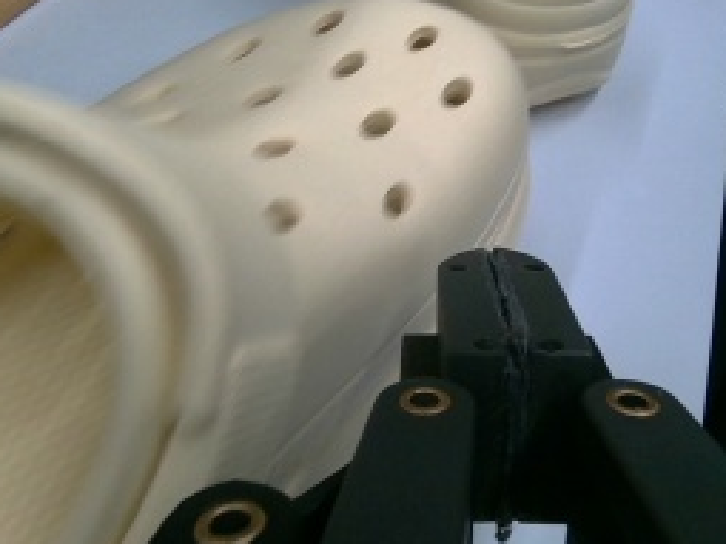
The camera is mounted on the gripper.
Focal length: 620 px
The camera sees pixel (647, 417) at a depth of 6.7 cm.
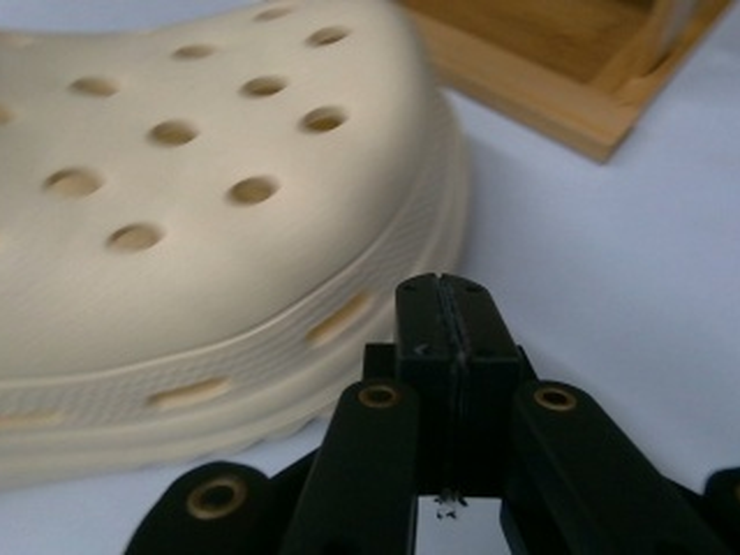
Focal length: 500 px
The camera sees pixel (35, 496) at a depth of 14.9 cm.
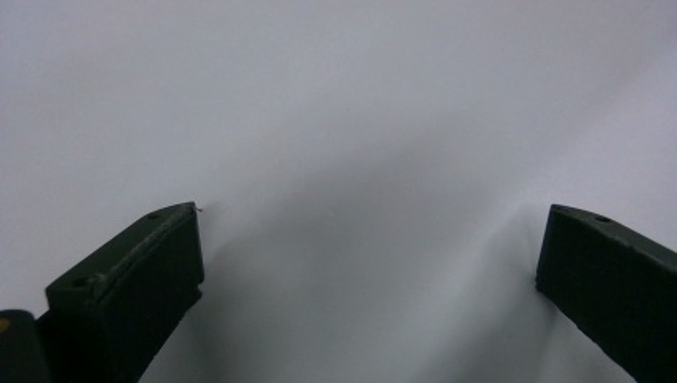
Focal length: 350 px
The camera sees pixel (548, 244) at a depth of 8.6 cm.
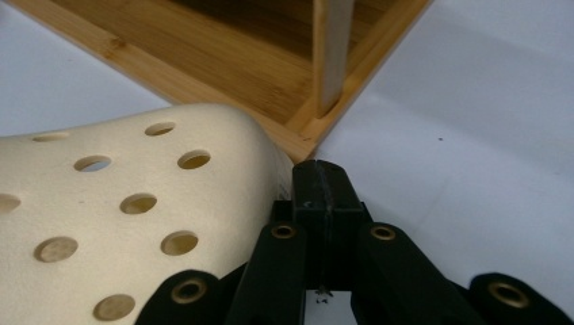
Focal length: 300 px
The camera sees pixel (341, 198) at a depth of 7.8 cm.
